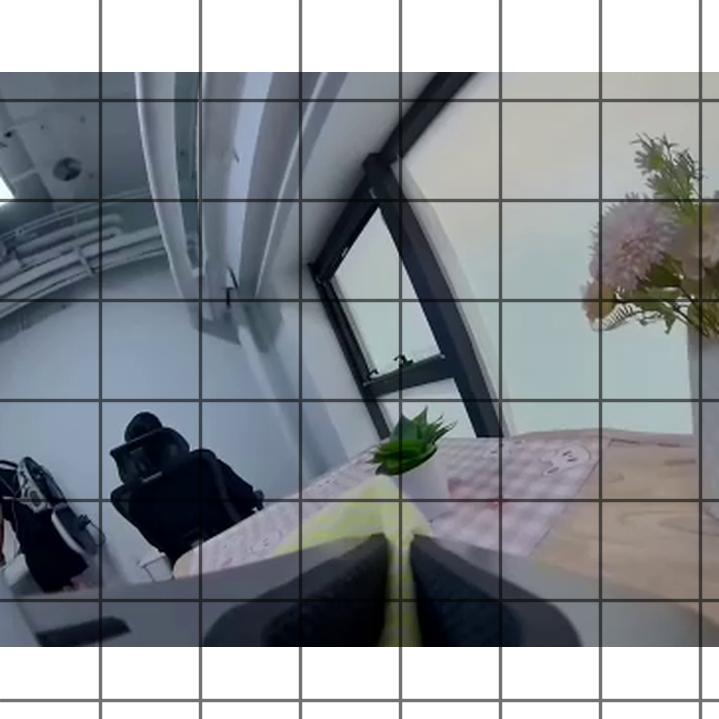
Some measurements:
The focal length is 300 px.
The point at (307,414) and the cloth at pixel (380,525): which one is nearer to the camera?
The cloth at pixel (380,525) is nearer the lens.
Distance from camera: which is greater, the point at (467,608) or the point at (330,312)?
The point at (330,312) is farther.
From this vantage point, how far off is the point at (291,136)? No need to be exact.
Its depth is about 1087 mm.
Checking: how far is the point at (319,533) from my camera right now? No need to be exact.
The camera is 115 mm from the point at (319,533).
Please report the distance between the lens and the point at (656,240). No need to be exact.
Maybe 127 mm.
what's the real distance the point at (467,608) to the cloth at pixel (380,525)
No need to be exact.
Best guess: 50 mm.
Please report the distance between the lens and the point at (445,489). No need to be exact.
Looks like 416 mm.
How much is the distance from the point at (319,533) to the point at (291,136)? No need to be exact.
I'd say 1409 mm.
